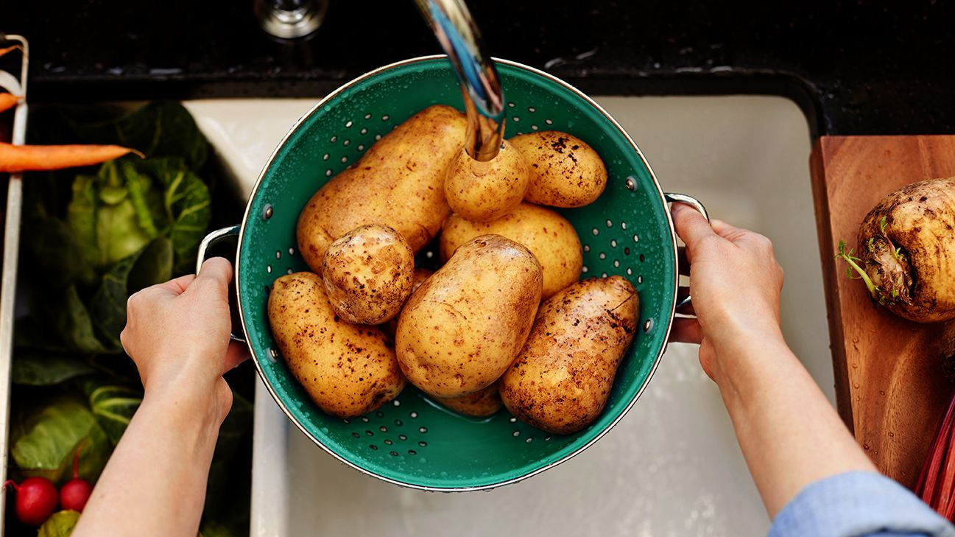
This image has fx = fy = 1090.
The green colander measures 262 mm across.
The physical length of the dirty potato at (388, 185) comes to roughly 129 mm.
For the dirty potato at (388, 185) versus the kitchen sink, closer to the camera is the dirty potato.
The estimate for the length of the red radish at (76, 489) is 41 mm.
From the image, the width of the dirty potato at (388, 185) is estimated at 66 mm.
